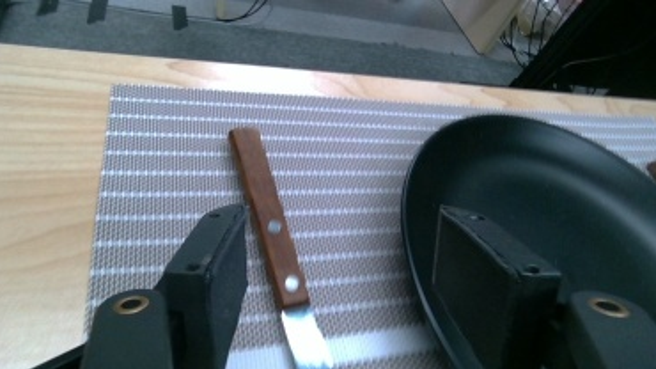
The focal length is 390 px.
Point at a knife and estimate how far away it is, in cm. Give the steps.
Position in the image: (312, 359)
Edges: (269, 282), (302, 273)
Apparent span = sqrt((302 - 269)^2 + (282 - 273)^2) = 34 px
Real span ≈ 1.4 cm
Distance from the camera = focal length * real span / apparent span = 390 * 1.4 / 34 = 16.1 cm
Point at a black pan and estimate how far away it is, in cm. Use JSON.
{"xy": [502, 165], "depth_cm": 23.5}
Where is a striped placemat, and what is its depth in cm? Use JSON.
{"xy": [341, 142], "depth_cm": 23.2}
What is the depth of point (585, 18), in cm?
116.7
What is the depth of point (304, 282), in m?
0.163
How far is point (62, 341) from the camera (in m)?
0.138
